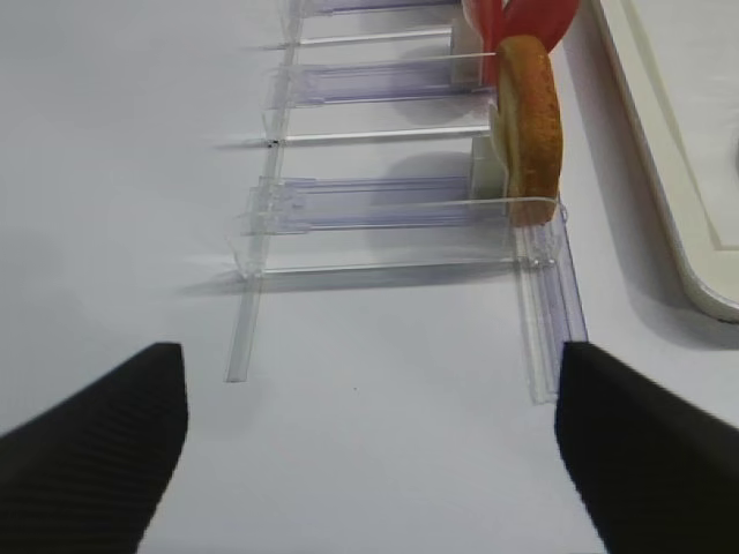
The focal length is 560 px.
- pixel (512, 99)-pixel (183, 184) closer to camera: pixel (512, 99)
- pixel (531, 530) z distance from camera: 25 cm
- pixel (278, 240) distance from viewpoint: 35 cm
